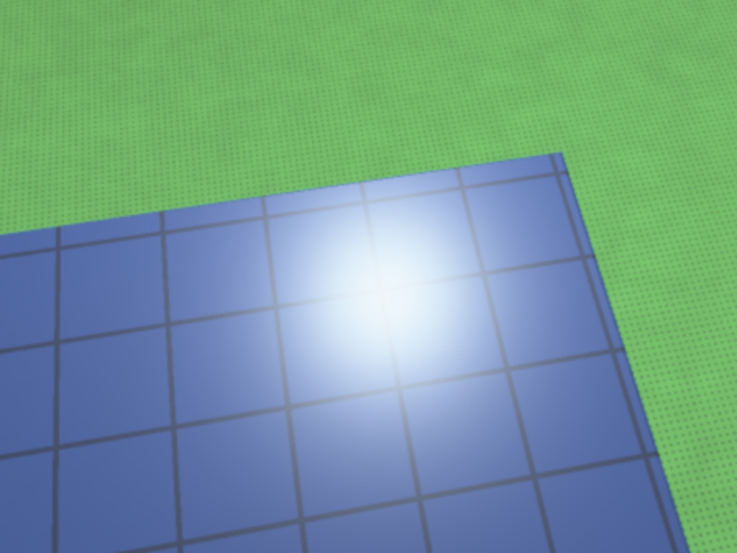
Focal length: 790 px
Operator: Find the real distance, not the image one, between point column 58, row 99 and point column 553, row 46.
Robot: about 0.94 m
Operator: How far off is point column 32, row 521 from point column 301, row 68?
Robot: about 1.31 m
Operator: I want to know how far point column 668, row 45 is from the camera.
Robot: about 1.52 m
